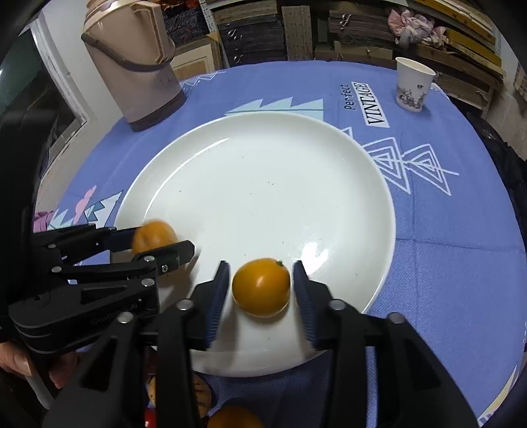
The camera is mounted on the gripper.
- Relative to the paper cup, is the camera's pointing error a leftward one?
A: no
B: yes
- B
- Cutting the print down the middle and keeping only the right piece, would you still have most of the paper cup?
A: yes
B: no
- A
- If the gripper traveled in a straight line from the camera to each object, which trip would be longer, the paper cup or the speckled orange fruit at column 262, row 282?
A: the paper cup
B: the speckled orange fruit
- A
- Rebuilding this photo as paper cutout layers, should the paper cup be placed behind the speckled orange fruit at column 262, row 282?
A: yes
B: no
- A
